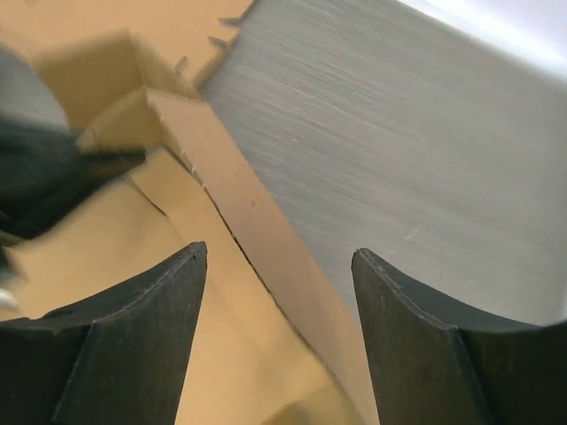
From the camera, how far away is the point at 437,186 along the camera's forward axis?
0.458 metres

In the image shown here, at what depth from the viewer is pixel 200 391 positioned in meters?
0.367

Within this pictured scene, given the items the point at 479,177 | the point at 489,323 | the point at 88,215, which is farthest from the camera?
the point at 479,177

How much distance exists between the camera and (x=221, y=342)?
378 millimetres

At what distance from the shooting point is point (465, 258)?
0.447 meters

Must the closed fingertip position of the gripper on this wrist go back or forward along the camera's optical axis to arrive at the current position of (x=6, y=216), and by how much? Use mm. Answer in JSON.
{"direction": "forward", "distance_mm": 23}

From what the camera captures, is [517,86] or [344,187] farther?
[517,86]

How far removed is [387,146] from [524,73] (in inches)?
10.32

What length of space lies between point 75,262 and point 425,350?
39.0 cm

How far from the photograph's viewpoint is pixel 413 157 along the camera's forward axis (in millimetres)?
460

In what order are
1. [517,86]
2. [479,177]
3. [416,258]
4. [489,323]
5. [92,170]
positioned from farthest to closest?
[517,86], [479,177], [416,258], [92,170], [489,323]

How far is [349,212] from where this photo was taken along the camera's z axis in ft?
1.416

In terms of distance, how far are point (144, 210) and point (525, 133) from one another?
53.0 centimetres

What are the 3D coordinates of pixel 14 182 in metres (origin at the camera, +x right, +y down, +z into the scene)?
(-0.116, -0.013, 0.147)

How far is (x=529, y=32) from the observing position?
503 mm

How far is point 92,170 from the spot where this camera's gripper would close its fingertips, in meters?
0.115

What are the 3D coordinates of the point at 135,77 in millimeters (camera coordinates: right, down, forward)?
(-107, -96, 246)

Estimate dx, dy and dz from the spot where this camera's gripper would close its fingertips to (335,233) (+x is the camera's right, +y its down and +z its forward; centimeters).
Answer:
(6.4, 0.8, 27.4)

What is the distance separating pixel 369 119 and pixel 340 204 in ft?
0.411

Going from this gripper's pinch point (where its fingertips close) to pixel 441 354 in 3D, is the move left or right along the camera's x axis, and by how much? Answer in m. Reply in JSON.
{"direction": "right", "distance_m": 0.034}

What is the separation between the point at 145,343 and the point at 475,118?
0.529m

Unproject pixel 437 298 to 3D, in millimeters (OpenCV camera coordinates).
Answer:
(40, 23, 90)

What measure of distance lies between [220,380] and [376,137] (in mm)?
349

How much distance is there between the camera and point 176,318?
112 millimetres

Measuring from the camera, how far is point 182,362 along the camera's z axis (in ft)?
0.398

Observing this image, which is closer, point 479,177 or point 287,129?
point 287,129

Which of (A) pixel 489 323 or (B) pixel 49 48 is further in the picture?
(B) pixel 49 48
